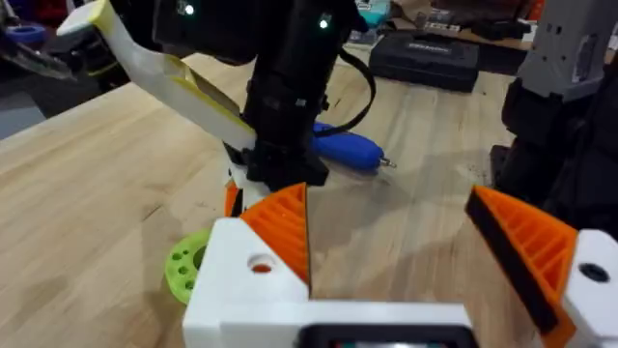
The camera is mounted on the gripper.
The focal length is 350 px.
Operator: Point to a dark case, then give the depth in inches.
Robot: [425, 58], 30.8 in
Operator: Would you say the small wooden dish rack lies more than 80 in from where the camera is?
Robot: Not visible.
Operator: please estimate depth for the screwdriver
Robot: 19.4 in.
